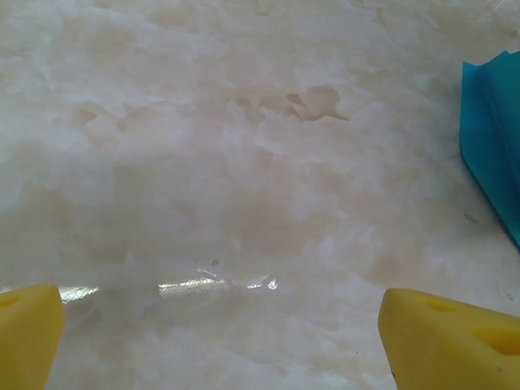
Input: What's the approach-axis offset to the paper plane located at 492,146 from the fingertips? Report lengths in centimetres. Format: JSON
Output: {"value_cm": 17.6}
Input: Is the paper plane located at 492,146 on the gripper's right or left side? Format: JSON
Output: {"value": "right"}
